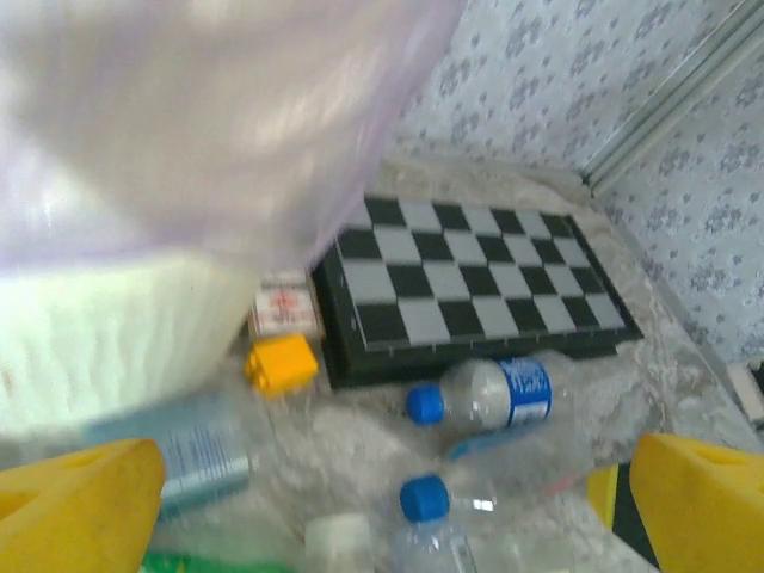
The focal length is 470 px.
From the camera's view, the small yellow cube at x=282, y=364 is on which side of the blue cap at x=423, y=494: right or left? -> left
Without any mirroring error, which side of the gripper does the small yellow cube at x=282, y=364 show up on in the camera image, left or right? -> left
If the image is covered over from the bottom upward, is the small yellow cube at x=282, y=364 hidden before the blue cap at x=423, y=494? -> no
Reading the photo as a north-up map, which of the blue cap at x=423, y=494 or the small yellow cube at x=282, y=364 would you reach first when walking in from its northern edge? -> the small yellow cube
